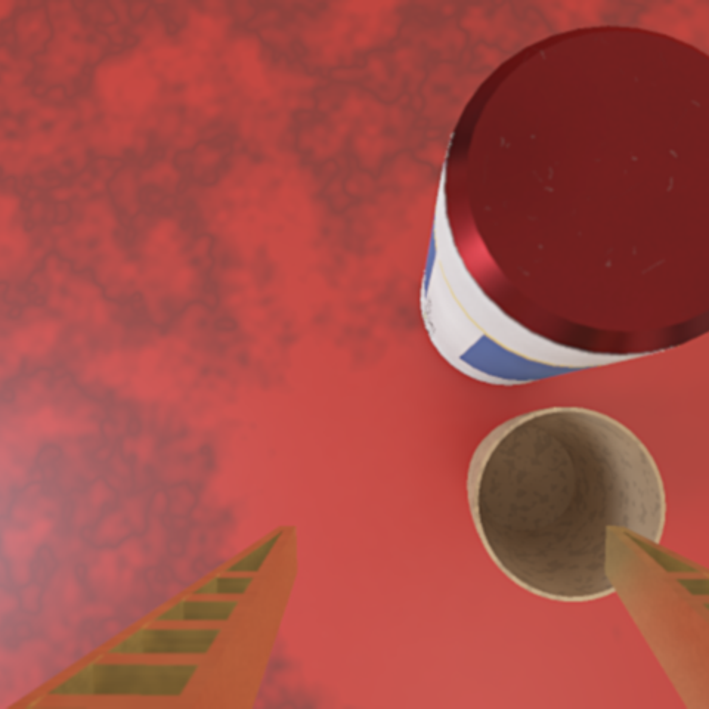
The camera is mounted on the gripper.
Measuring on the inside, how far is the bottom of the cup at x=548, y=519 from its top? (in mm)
59
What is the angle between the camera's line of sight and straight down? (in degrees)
7
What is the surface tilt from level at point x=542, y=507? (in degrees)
0
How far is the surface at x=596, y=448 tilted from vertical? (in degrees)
6
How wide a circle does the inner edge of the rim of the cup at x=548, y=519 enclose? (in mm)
50
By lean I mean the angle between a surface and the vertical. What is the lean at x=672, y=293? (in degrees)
90
